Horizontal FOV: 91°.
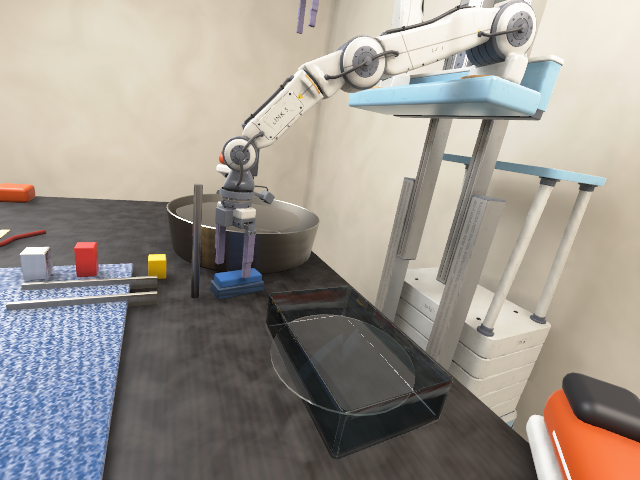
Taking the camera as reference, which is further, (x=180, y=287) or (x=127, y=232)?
(x=127, y=232)

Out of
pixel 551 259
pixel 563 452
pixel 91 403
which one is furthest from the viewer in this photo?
pixel 551 259

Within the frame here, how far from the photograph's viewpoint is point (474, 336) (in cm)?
102.7

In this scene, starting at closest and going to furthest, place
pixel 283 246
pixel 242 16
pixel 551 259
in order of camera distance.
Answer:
pixel 283 246 → pixel 551 259 → pixel 242 16

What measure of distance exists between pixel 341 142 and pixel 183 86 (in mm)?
1272

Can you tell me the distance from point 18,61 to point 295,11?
191.5 cm

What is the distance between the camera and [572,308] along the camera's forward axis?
1141 mm

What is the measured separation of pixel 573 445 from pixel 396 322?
3.394ft

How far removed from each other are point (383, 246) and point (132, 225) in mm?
1492

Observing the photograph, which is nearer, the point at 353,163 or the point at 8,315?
the point at 8,315

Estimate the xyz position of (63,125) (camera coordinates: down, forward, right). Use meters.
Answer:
(-0.781, 2.138, -1.750)

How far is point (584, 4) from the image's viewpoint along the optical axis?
110.3cm

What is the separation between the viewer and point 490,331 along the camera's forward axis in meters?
0.993

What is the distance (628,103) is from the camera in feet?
3.288

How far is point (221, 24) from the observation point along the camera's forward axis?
2.335 metres

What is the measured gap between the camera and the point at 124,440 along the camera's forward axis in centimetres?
35.6

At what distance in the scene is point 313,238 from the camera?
35.96 inches

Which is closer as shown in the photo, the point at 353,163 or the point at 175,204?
the point at 175,204

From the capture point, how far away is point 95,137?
2.236 metres

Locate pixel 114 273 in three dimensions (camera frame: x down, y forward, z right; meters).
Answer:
(0.073, 0.680, -0.446)

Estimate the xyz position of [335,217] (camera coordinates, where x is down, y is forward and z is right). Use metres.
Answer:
(-0.190, 2.649, 0.131)

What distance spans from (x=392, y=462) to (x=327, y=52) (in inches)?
119.52

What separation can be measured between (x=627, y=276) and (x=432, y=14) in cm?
156.3
